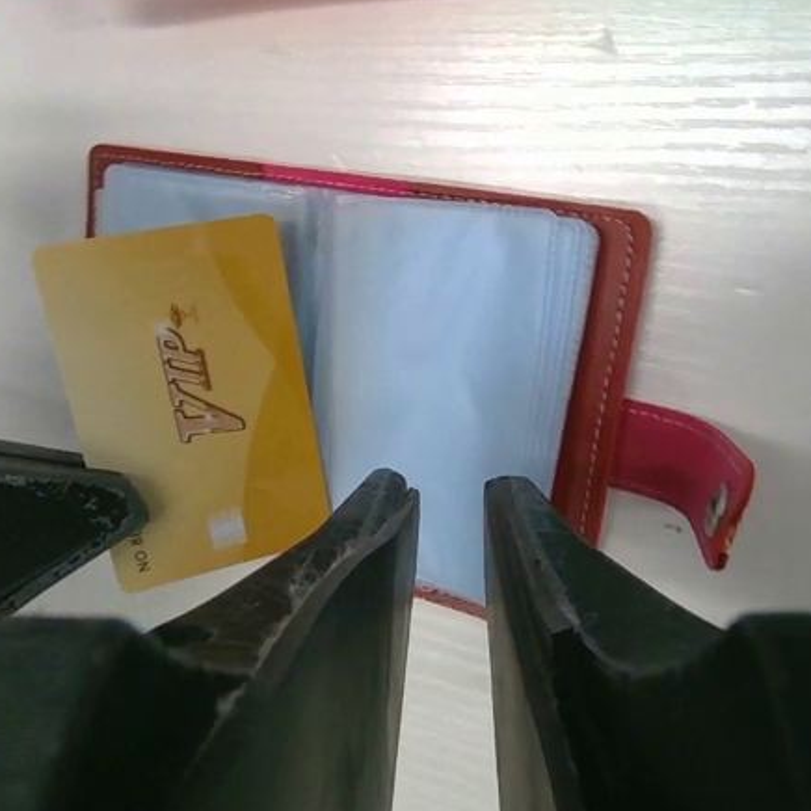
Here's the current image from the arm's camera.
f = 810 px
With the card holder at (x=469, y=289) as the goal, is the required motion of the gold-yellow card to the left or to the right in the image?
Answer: Right.
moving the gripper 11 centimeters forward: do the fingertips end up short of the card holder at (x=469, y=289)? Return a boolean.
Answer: False
